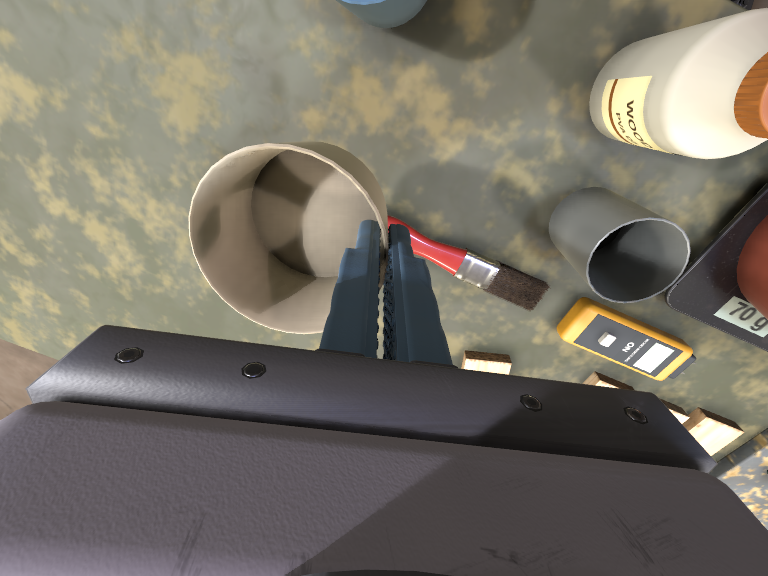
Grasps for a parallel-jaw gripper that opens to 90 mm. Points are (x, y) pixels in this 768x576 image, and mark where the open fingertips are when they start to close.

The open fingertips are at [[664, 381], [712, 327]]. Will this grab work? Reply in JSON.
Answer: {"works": false, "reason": "slips"}

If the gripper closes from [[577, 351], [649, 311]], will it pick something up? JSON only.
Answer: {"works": true}

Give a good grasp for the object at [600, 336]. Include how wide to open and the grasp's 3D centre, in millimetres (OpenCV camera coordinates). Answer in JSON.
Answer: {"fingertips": [[601, 359], [647, 311]], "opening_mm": 71, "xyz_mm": [262, 53, 386]}

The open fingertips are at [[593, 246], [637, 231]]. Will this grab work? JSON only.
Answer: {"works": false, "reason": "too_narrow"}

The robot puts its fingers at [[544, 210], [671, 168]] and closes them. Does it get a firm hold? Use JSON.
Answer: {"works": false, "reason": "slips"}

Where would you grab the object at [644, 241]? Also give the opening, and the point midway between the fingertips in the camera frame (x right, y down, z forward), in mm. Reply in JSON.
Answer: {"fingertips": [[572, 286], [669, 201]], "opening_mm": 90, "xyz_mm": [187, -33, 283]}

